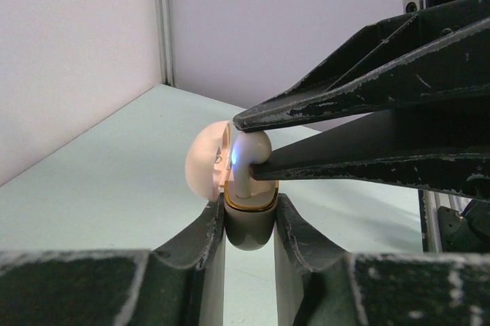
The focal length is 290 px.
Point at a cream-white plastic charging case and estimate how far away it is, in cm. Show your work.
Location: (250, 216)
Opposite edges: (196, 135), (270, 234)
Size in the image = sqrt((270 - 196)**2 + (234 - 135)**2) = 124 px
Actual size ~ 5.3 cm
Depth = focal length * actual size / size in the image = 290 * 5.3 / 124 = 12.4 cm
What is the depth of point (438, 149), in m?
0.088
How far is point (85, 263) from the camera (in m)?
0.034
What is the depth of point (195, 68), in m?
0.834
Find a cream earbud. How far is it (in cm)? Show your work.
Location: (252, 146)
Opposite edges: (234, 187), (260, 132)
Size in the image = sqrt((260 - 234)**2 + (187 - 132)**2) = 61 px
Actual size ~ 2.4 cm
Depth = focal length * actual size / size in the image = 290 * 2.4 / 61 = 11.4 cm
